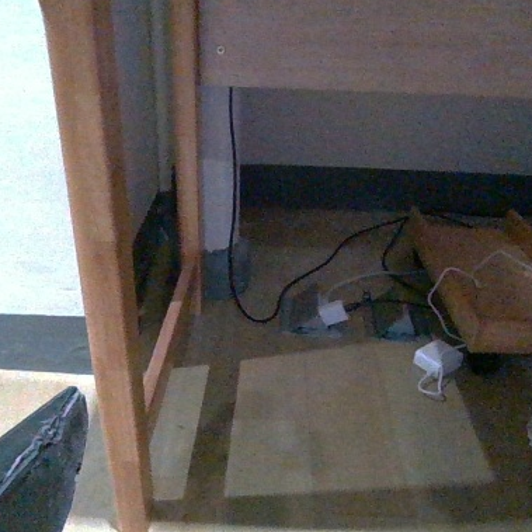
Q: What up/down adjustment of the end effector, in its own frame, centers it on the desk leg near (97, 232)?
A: It's 10.8 centimeters down in the gripper's frame.
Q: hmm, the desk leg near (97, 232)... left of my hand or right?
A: Going by the photo, left.
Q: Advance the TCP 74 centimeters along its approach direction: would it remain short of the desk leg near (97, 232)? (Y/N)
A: N
